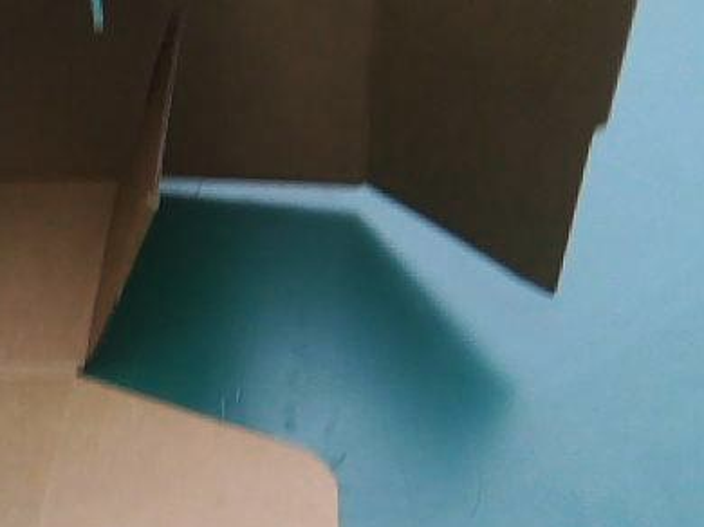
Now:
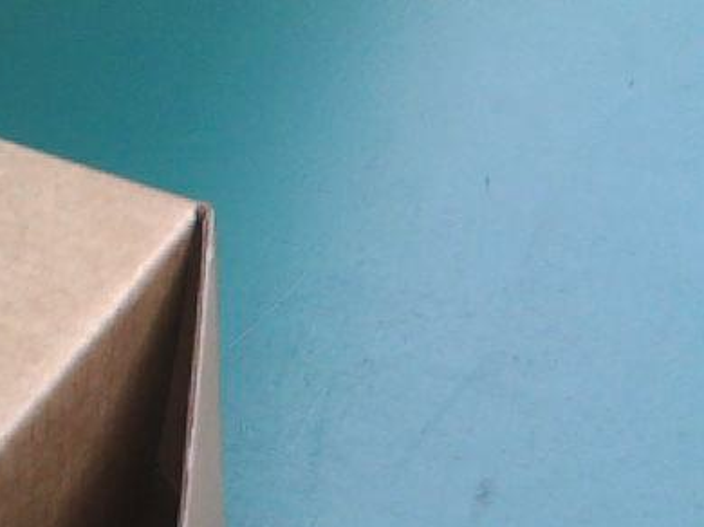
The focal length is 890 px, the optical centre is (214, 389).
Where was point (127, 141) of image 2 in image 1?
out of view
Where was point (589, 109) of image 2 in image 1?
out of view
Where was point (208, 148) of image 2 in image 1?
out of view
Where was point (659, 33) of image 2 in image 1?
out of view
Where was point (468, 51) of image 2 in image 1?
out of view
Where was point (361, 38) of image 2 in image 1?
out of view
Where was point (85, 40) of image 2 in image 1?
out of view
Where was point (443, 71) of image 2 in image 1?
out of view
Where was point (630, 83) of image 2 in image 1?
out of view
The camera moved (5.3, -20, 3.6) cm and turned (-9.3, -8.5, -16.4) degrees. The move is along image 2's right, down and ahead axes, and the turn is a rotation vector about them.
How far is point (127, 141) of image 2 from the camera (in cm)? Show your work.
In image 1: out of view, so can't triangulate
Depth ≈ 41.3 cm
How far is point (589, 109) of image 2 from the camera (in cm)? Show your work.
In image 1: out of view, so can't triangulate
Depth ≈ 40.1 cm
